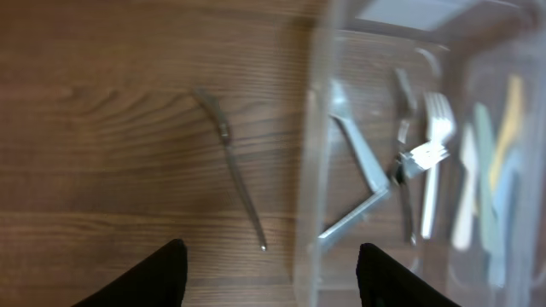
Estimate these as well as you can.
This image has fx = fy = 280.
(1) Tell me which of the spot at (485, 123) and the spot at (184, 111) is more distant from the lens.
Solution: spot at (485, 123)
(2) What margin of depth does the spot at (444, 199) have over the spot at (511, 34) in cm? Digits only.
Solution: 7.1
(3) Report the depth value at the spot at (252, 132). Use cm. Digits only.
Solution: 29.5
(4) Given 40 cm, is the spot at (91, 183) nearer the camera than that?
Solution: Yes
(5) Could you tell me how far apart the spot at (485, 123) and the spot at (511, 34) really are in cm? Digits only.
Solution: 10.7
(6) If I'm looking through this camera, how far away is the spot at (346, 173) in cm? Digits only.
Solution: 31.4
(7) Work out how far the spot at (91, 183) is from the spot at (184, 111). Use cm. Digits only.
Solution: 11.6
